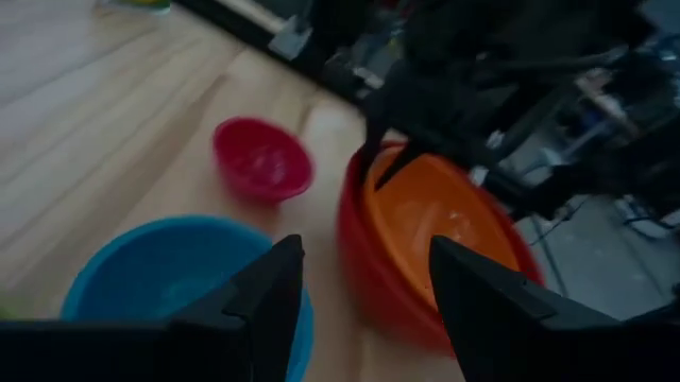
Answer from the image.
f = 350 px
Which one are the fingertips closer to: the blue bowl near [175, 258] or the orange bowl near [428, 205]?
Answer:
The blue bowl, it's closer.
